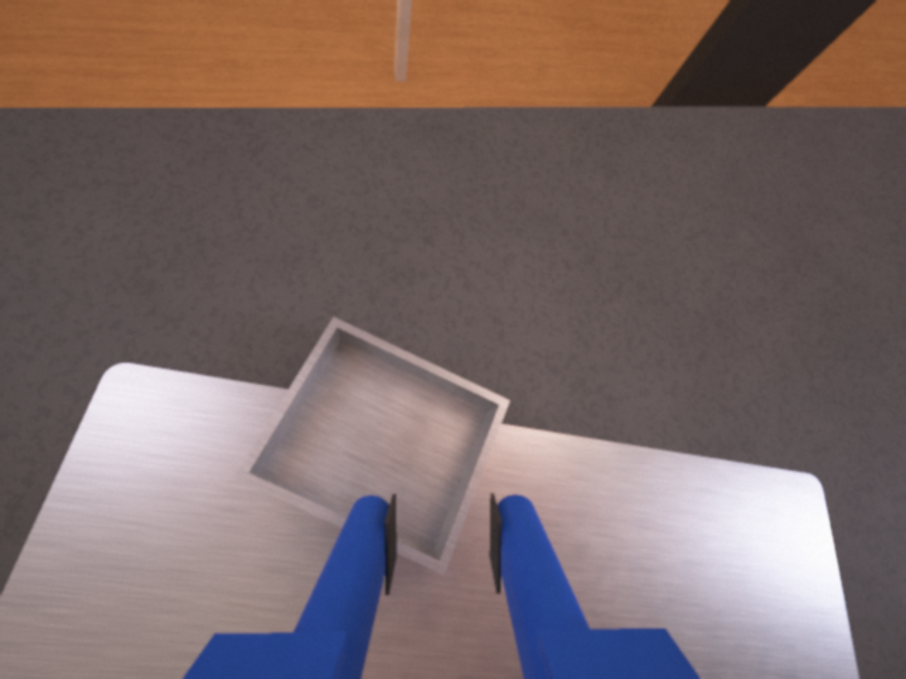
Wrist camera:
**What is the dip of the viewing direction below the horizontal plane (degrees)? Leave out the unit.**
68

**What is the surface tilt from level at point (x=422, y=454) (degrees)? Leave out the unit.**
0

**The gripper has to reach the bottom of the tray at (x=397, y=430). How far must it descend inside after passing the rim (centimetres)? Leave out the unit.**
2.3

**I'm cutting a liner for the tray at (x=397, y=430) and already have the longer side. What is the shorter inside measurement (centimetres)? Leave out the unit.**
8.0

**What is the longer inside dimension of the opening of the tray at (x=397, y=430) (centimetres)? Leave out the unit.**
9.6

